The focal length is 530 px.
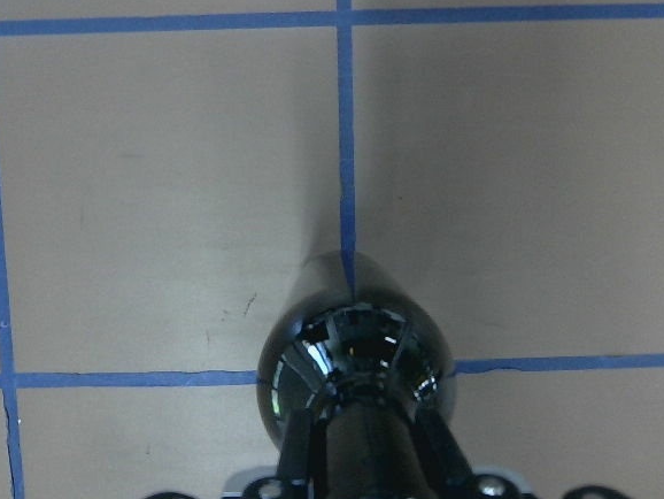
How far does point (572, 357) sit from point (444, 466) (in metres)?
0.293

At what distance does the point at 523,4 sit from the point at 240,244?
0.247m

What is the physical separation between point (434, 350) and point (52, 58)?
31.6 cm

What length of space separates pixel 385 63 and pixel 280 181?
0.104m

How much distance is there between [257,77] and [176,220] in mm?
110

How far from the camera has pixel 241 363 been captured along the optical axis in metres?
0.372

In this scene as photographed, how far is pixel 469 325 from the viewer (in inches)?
14.75

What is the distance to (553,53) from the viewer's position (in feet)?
1.168

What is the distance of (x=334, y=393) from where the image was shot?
0.534 ft

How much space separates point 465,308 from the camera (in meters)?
0.373

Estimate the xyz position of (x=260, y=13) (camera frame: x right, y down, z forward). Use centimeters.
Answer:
(-4.7, -15.5, 34.8)

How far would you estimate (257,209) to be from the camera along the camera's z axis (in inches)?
14.23

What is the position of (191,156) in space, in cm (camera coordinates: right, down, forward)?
(-9.5, -6.2, 35.6)

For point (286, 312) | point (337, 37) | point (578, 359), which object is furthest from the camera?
point (578, 359)

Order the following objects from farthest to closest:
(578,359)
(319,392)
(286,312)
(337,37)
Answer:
(578,359) → (337,37) → (286,312) → (319,392)

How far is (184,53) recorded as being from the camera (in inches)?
13.74

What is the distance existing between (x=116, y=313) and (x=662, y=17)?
0.420 m

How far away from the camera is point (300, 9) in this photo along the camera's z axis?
0.348m

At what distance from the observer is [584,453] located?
0.387 metres

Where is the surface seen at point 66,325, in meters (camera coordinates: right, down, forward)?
(-0.185, 0.053, 0.366)

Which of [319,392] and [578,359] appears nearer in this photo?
[319,392]

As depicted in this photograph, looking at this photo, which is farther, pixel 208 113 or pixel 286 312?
pixel 208 113

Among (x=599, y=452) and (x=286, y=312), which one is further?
(x=599, y=452)
